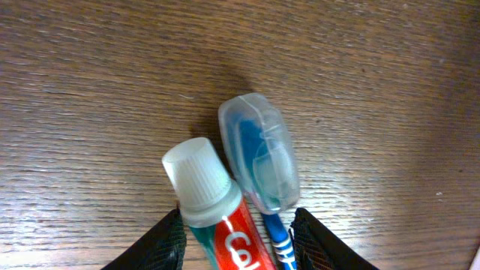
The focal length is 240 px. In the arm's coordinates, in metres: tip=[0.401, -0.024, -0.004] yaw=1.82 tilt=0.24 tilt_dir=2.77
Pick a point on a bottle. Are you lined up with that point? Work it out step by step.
Bottle: pixel (214, 208)
Going straight down, the gripper lands at: (238, 221)
Error right in the image ≈ -0.009 m
Error up in the image ≈ 0.013 m
Image right, in the arm's axes = (cos(yaw), sin(yaw)) = (cos(1.82), sin(1.82)) = (-0.247, 0.969)
Image up, in the arm's axes = (-sin(yaw), cos(yaw)) = (-0.969, -0.247)
Move = error right × image right + error up × image up = -0.009 × (-0.247, 0.969) + 0.013 × (-0.969, -0.247) = (-0.010, -0.012) m
Target = tip + move = (0.401, -0.024) + (-0.010, -0.012) = (0.391, -0.036) m
Distance to move = √((-0.010)² + (-0.012)²) = 0.016 m
Lined up (within 0.02 m)? 0.016 < 0.02, so yes
